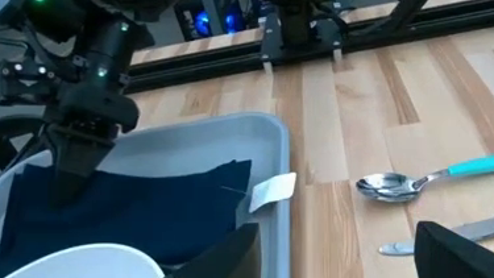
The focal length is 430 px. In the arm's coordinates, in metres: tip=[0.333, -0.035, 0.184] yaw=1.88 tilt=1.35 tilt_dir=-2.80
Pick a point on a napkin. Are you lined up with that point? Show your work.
Napkin: at (129, 216)
Going straight down, the gripper lands: below the image
Error right in the image ≈ -0.215 m
Error up in the image ≈ 0.247 m
Image right, in the arm's axes = (cos(yaw), sin(yaw)) = (cos(1.88), sin(1.88)) = (-0.304, 0.953)
Image up, in the arm's axes = (-sin(yaw), cos(yaw)) = (-0.953, -0.304)
Move = error right * image right + error up * image up = -0.215 * (-0.304, 0.953) + 0.247 * (-0.953, -0.304) = (-0.170, -0.280) m
Target = tip + move = (0.333, -0.035) + (-0.170, -0.280) = (0.163, -0.315) m
Distance to move = sqrt((-0.170)^2 + (-0.280)^2) = 0.328 m
Lined up (within 0.02 m)? 0.328 >= 0.02, so no
